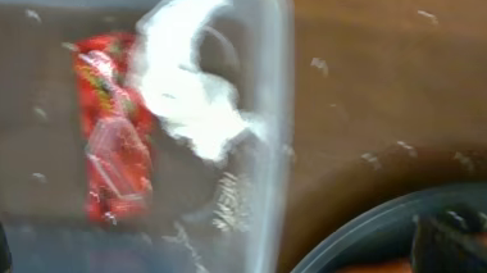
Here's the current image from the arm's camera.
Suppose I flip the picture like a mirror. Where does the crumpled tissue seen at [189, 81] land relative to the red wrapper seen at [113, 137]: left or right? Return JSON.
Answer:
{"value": "left"}
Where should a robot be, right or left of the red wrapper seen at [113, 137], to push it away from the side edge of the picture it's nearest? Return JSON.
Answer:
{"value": "left"}
